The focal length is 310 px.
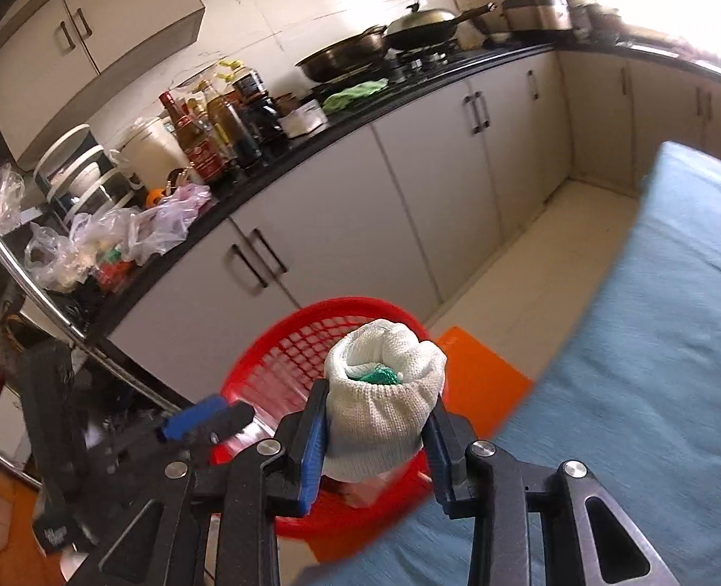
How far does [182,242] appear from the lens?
54.1cm

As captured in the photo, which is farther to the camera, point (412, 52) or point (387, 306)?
point (412, 52)

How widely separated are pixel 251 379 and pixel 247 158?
0.550m

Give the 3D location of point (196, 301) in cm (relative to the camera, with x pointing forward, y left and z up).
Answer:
(61.3, 35.7, -1.6)

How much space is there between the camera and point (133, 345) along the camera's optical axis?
556 mm

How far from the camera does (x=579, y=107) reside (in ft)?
3.346

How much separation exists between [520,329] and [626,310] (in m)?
0.872

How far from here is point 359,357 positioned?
0.412 ft

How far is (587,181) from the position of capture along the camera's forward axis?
1271 mm

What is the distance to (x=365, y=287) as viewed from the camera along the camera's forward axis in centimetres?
86.5

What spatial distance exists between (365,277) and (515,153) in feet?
2.495

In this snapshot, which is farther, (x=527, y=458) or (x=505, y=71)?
(x=505, y=71)

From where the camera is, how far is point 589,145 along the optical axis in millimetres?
1120

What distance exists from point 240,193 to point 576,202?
1462mm

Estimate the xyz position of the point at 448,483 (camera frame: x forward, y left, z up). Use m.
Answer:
(0.065, -0.022, -0.047)

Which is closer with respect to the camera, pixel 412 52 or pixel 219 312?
pixel 219 312

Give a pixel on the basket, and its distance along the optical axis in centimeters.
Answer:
(286,353), 30.5 centimeters

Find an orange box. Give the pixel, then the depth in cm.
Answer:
(480,363), 37.8 cm

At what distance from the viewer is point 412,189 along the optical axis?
815 mm
